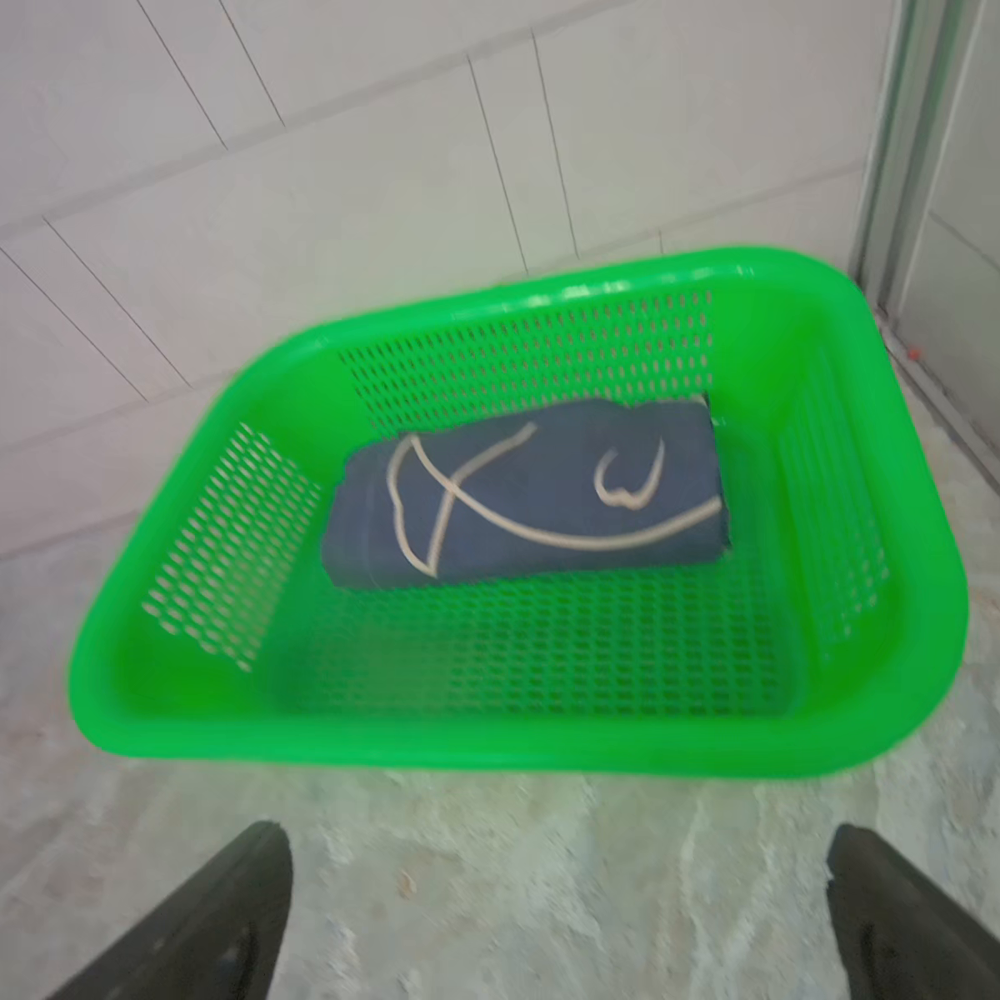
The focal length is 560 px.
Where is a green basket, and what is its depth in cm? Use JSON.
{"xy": [475, 743], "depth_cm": 20.1}
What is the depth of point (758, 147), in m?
0.36
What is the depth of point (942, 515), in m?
0.20
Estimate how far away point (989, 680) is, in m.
0.26
